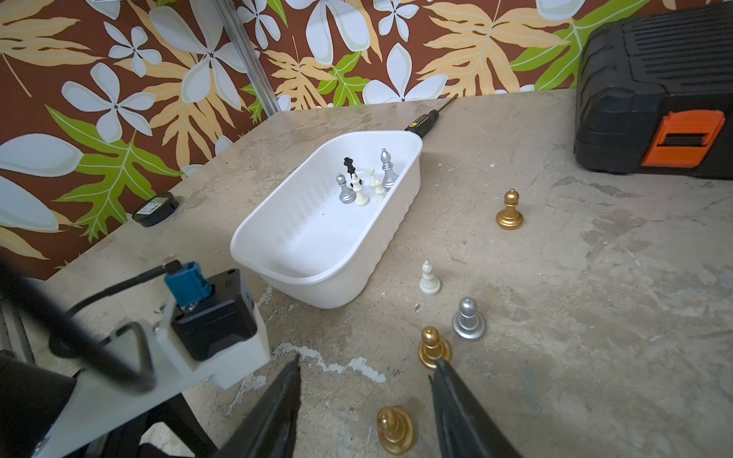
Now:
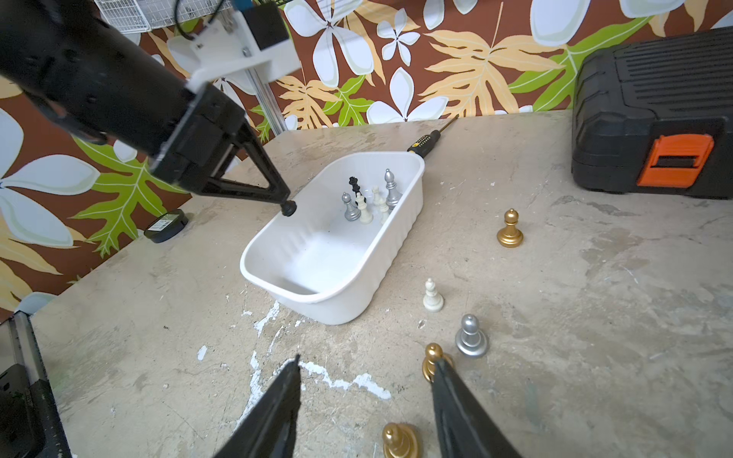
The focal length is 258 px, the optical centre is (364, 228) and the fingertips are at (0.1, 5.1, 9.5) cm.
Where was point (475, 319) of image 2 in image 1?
[473, 302]
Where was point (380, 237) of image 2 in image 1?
[375, 220]
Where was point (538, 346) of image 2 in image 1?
[537, 329]
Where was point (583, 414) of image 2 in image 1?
[581, 397]
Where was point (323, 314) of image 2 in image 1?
[317, 298]
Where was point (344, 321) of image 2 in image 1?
[338, 304]
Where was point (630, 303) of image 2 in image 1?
[631, 285]
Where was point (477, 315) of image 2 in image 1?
[475, 297]
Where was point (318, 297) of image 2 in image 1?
[312, 280]
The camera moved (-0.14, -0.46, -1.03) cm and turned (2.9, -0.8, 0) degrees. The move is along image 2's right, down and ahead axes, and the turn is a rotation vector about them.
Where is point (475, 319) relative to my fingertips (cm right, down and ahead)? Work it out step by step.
Match in image 1: (473, 302)
Lens distortion: small
Corrected for the turn = (473, 302) rotated by (-2.9, 0.8, 0) degrees = (479, 317)
Shift in x = 479 - 475 = 4 px, too small to triangulate
Depth by eye: about 19.9 cm
Right of the camera: about 8.6 cm
Down from the camera: about 6.6 cm
Offset = (right, down, depth) - fingertips = (8.6, 6.6, 19.9) - (0.1, 5.1, 9.5) = (8.5, 1.5, 10.4) cm
Would closing now pinch that exact spot? no
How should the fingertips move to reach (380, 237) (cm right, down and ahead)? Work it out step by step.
Match in image 1: (375, 220)
Lens distortion: small
Corrected for the turn = (375, 220) rotated by (-2.9, 0.8, 0) degrees = (379, 233)
Shift in y = 233 - 237 = -4 px, too small to triangulate
Depth by eye: about 25.3 cm
Right of the camera = (x - centre x) * depth / focal length = (380 - 364) * 25.3 / 258 = 1.6 cm
Down from the camera = (y - centre y) * depth / focal length = (237 - 228) * 25.3 / 258 = 0.9 cm
Offset = (right, down, depth) - fingertips = (1.6, 0.9, 25.3) - (0.1, 5.1, 9.5) = (1.5, -4.2, 15.8) cm
Would closing now pinch that exact spot? no
